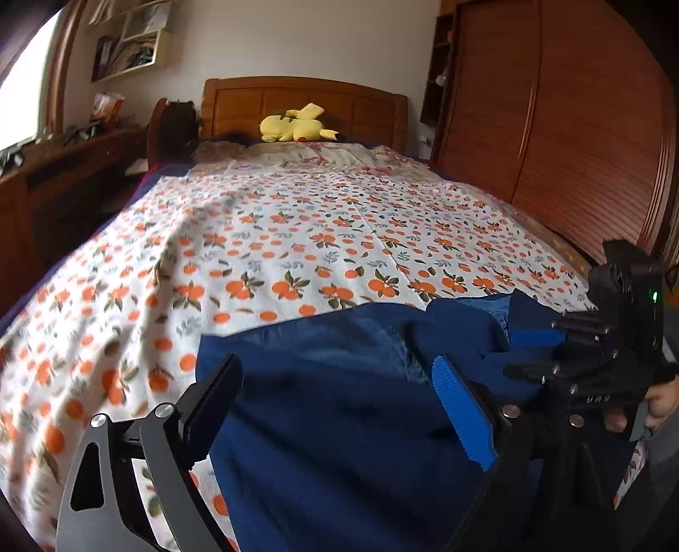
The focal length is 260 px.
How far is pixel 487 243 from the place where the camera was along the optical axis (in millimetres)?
610

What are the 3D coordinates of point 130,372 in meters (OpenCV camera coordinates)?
(-0.212, 0.088, 0.193)

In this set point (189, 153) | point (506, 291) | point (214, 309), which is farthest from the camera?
point (189, 153)

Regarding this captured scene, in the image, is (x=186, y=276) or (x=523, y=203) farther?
(x=523, y=203)

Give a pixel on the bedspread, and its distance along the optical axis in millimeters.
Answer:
(297, 238), 489 millimeters

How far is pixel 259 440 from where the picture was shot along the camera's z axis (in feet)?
0.535

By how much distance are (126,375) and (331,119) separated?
185.8 centimetres

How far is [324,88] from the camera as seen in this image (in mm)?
1451

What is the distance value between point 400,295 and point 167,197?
0.756m

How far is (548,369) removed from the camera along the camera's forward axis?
0.151m

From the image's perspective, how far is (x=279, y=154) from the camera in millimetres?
1262

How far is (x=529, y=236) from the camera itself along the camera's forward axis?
63.6 cm

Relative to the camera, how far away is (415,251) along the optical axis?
0.502 meters

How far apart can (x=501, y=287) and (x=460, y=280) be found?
0.313ft

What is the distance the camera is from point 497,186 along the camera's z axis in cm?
108.7

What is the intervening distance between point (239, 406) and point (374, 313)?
0.605ft

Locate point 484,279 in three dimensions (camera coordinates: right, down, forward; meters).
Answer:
(0.281, -0.012, 0.446)

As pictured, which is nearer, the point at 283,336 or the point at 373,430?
the point at 373,430
